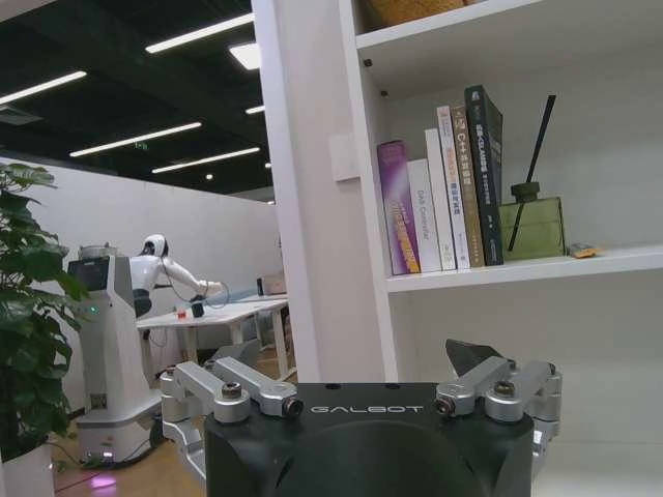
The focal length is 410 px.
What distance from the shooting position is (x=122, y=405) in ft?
8.021

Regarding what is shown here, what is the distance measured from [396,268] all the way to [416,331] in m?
0.229

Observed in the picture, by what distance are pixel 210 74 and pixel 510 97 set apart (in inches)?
230.79

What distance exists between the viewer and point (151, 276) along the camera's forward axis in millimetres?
2855

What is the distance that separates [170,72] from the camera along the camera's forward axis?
5.039 metres

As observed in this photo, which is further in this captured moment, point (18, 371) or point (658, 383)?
point (18, 371)

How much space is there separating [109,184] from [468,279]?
4517mm

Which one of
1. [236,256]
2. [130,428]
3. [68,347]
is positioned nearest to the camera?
[68,347]

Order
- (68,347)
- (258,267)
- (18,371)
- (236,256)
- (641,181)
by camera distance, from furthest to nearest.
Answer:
(258,267) → (236,256) → (68,347) → (18,371) → (641,181)

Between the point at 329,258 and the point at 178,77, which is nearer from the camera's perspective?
the point at 329,258

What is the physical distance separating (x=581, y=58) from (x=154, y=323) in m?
3.427

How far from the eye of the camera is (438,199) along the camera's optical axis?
0.598m

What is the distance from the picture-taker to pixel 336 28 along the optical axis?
831 mm

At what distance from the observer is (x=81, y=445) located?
244.9 centimetres

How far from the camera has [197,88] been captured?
547.7 cm

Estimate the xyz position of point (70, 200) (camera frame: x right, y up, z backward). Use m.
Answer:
(-2.462, 0.495, -3.812)

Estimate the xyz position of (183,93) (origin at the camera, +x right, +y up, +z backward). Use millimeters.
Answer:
(-2017, 2173, -5522)

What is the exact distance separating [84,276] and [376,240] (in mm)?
2456

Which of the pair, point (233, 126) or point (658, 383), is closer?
point (658, 383)

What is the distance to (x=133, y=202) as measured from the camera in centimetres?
446.1

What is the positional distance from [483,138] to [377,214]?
0.187 m

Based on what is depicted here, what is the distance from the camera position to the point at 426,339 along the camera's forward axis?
31.42 inches

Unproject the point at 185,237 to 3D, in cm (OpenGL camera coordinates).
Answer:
(-182.2, 18.9, -507.2)
